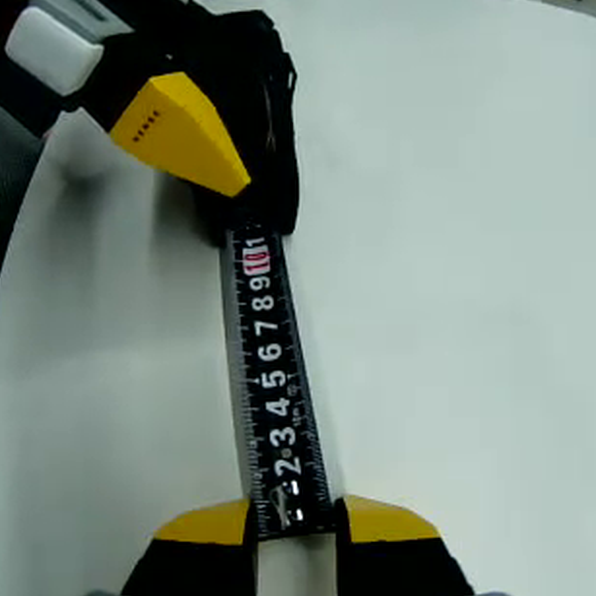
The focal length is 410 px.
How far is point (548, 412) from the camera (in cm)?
13.7
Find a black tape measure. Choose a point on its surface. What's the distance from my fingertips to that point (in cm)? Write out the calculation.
Where the fingertips would meet: at (310, 495), depth ~ 12.5 cm
Black tape measure: at (278, 433), depth ~ 12.5 cm
Forward = object depth - fingertip depth = 12.5 - 12.5 = 0.0 cm
Right of the fingertips ~ -1.0 cm
Down from the fingertips ~ -2.2 cm
Distance = sqrt(forward**2 + right**2 + down**2) = sqrt(0.0**2 + (-1.0)**2 + (-2.2)**2) = 2.4 cm
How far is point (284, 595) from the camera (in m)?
0.111
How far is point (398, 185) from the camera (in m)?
0.198
